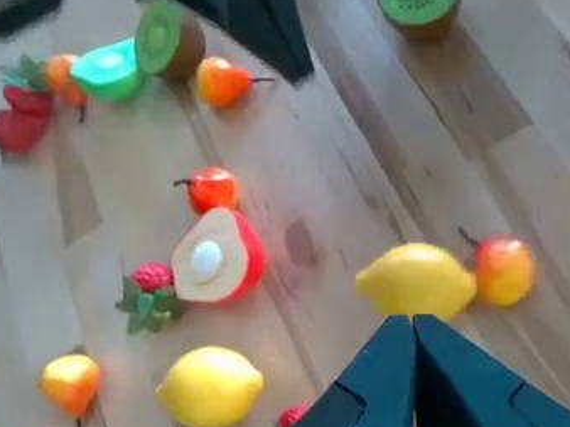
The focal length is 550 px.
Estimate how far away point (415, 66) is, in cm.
34.1
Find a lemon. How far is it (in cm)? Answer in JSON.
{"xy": [211, 385], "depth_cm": 27.7}
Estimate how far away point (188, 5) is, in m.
0.218
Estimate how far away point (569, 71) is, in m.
0.314
